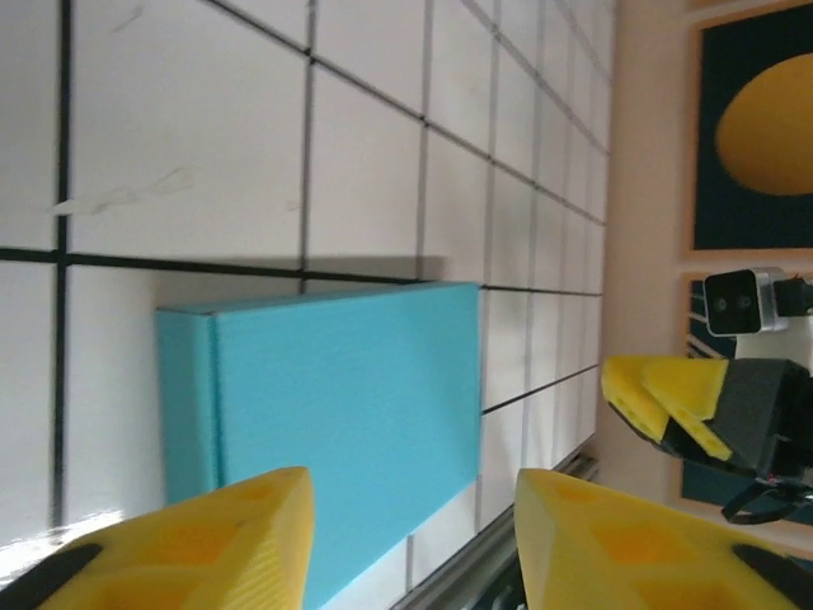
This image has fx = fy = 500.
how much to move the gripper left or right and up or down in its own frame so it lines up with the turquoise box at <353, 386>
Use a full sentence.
The sideways and vertical offset from the gripper's axis to the turquoise box at <353, 386> is 0.024 meters left and 0.057 meters down.
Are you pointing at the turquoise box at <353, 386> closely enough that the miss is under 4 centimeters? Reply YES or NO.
NO.
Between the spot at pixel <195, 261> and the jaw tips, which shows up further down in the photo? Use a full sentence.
In the photo, the jaw tips appear further down.
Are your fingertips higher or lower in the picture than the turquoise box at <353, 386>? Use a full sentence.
In the picture, the fingertips appear lower than the turquoise box at <353, 386>.
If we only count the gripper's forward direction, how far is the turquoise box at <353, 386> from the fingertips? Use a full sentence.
The approach-axis offset between the TCP and the turquoise box at <353, 386> is 0.113 meters.
